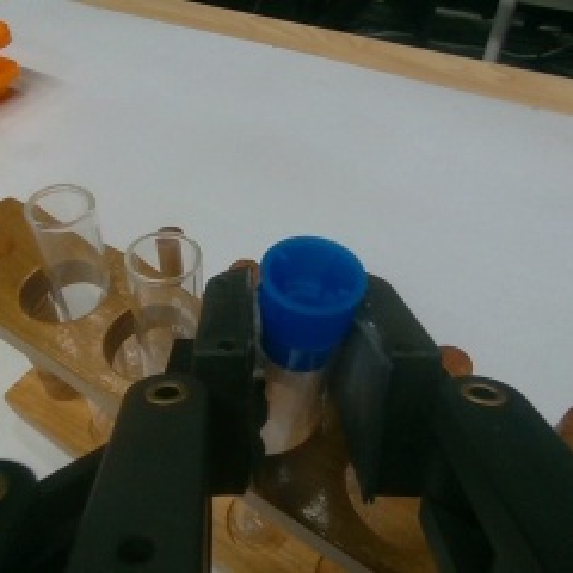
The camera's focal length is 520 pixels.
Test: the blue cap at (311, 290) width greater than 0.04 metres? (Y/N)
N
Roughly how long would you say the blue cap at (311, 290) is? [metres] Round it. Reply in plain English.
Approximately 0.02 metres.
